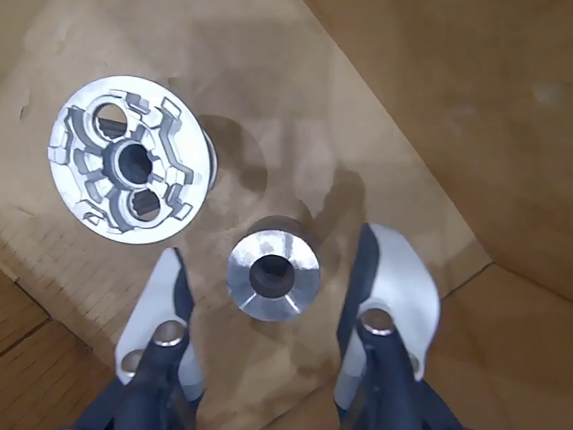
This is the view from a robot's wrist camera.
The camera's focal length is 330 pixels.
In reality, the metal cylinder seen at (x=133, y=160) is 2.4in wide.
